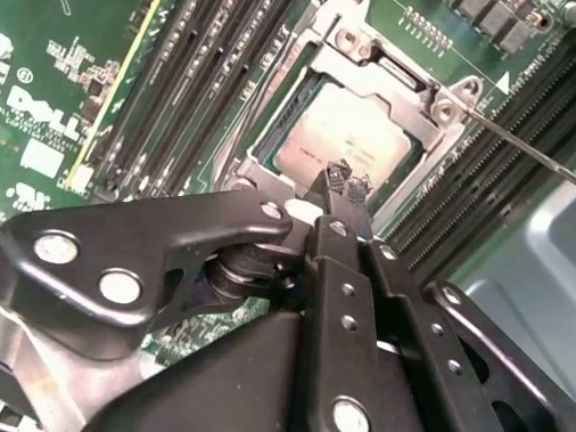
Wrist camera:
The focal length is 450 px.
* **closest between pixel (507, 398) and the silvery cpu cover at (389, 70):** pixel (507, 398)
* **pixel (213, 127) depth:** 17.2 cm
* **pixel (29, 335) distance from lens:** 6.9 cm
